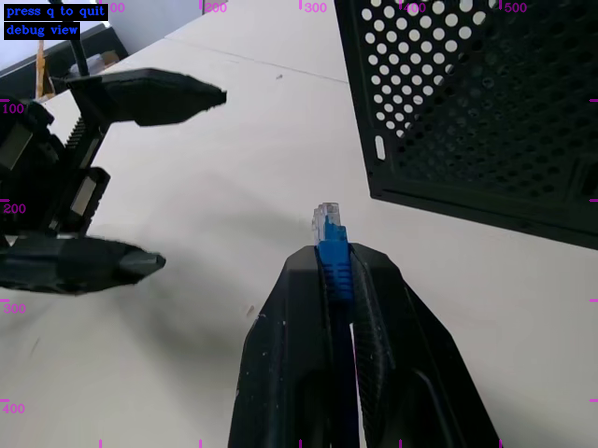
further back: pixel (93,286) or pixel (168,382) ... pixel (168,382)
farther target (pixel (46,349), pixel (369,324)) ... pixel (46,349)
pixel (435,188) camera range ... 0.217 metres
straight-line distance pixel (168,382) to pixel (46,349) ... 0.102 metres
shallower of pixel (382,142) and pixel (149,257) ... pixel (149,257)
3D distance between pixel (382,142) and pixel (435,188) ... 0.042 metres
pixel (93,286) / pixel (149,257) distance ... 0.024 metres
